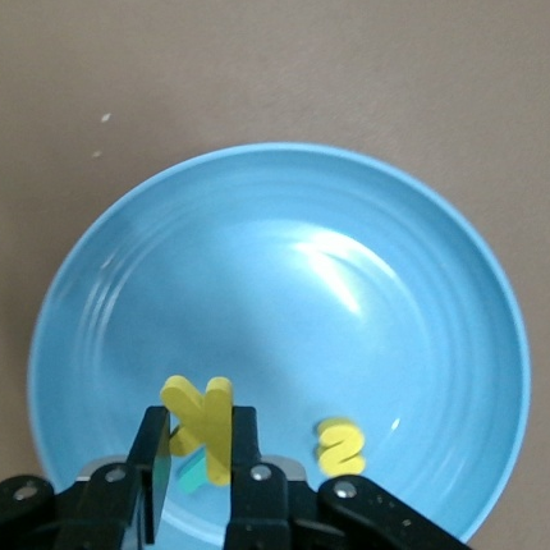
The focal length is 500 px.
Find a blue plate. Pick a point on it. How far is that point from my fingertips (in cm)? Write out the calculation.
Where the fingertips would meet: pixel (199, 436), depth ≈ 16.4 cm
Blue plate: pixel (298, 271), depth ≈ 20.9 cm
Forward = object depth − fingertip depth = 20.9 − 16.4 = 4.5 cm
Right of the fingertips ≈ 3.9 cm
Down from the fingertips ≈ -5.2 cm
Total distance = √(forward² + right² + down²) = √(4.5² + 3.9² + (-5.2)²) = 7.9 cm
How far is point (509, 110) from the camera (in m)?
0.21
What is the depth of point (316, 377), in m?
0.21
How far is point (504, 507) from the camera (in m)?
0.23
